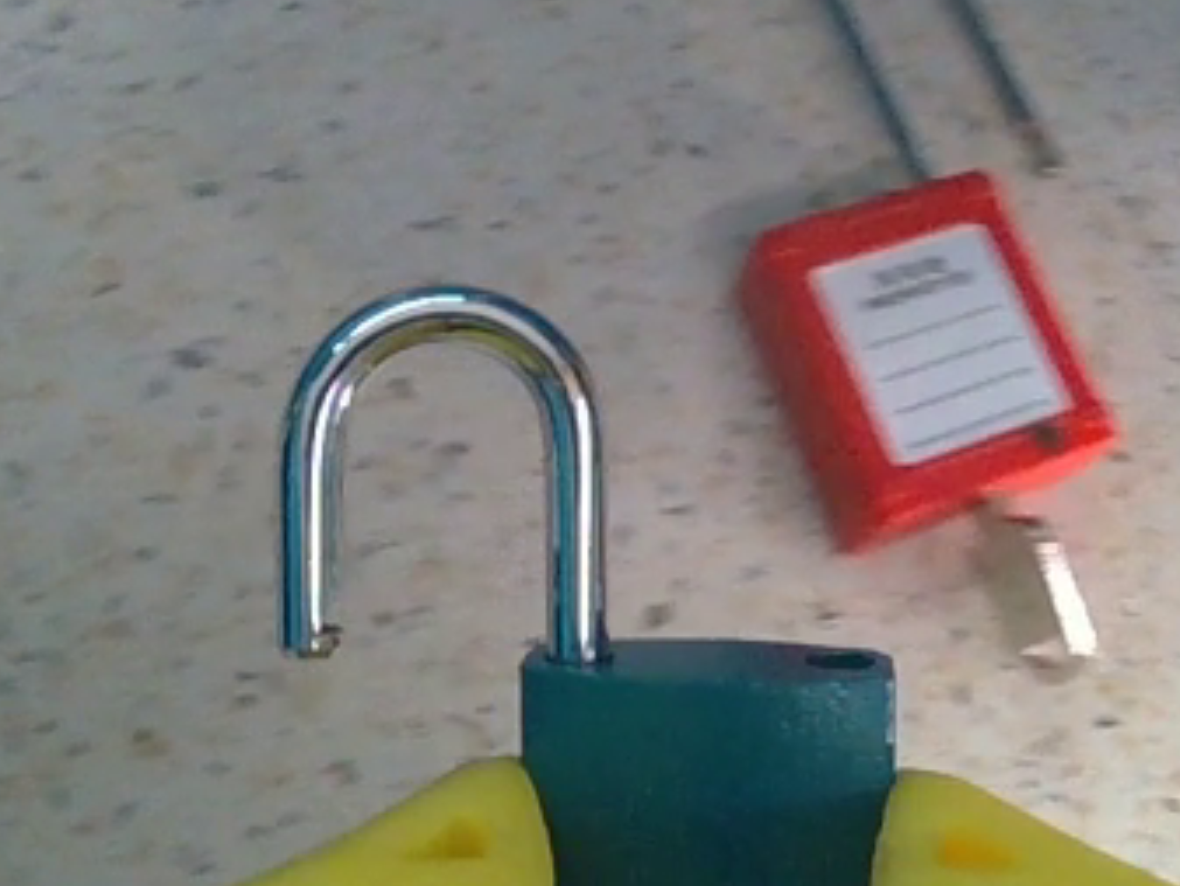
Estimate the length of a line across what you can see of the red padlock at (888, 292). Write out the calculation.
True size ≈ 4.2 cm
Edge pixels: (748, 321), (1033, 263)
Apparent size = √((1033 - 748)² + (321 - 263)²) = 291 px
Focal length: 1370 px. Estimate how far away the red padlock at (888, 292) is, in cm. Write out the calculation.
Distance from the camera = focal length · true size / apparent size = 1370 · 4.2 / 291 = 19.8 cm
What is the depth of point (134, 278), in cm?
19.3
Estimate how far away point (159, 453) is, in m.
0.186
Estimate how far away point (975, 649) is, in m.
0.196
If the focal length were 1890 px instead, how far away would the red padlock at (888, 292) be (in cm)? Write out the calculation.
Distance from the camera = focal length · true size / apparent size = 1890 · 4.2 / 291 = 27.3 cm
